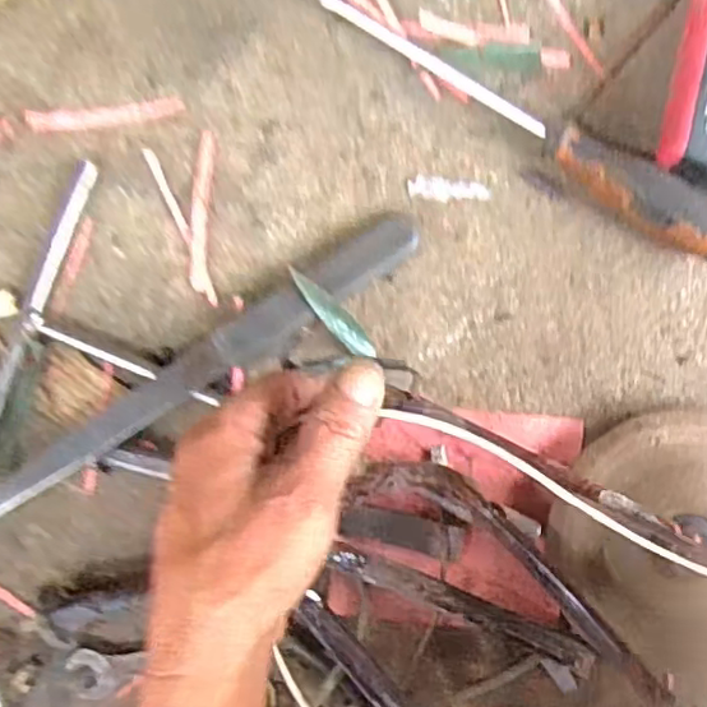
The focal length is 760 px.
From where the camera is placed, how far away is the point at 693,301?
0.405 metres

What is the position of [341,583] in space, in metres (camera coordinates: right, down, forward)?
(-0.005, 0.132, 0.419)

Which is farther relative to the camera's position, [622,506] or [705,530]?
[705,530]

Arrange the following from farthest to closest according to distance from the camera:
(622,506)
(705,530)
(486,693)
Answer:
(486,693)
(705,530)
(622,506)

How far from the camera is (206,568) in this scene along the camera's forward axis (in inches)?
11.09

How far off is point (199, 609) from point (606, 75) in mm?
346

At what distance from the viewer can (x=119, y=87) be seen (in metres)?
0.468

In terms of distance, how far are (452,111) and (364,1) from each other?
0.236ft

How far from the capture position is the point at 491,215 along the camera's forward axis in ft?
1.399

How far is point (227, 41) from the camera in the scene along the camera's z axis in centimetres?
46.2

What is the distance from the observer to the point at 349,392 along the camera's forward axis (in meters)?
0.318

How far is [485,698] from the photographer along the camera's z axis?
400 millimetres

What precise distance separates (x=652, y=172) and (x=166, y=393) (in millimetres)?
280

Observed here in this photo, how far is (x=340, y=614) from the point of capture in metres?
0.417

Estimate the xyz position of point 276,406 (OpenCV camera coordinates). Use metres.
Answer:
(-0.030, 0.026, 0.337)

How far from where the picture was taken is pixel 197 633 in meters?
0.269

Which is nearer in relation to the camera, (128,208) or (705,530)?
(705,530)

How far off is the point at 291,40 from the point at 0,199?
17.8cm

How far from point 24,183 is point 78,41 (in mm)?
80

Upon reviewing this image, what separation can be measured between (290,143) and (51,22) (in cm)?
13.8

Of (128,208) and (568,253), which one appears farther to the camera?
(128,208)

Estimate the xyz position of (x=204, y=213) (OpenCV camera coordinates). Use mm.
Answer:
(-74, -69, 451)

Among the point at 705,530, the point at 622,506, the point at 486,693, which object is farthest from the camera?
the point at 486,693
